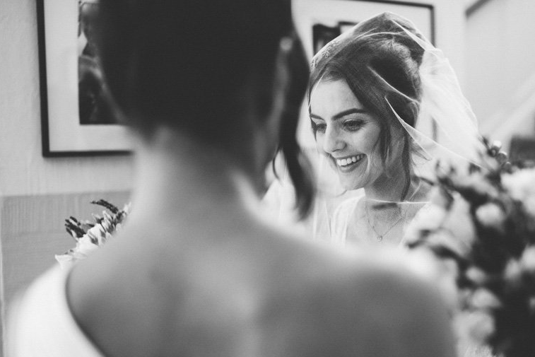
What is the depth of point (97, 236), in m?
1.20
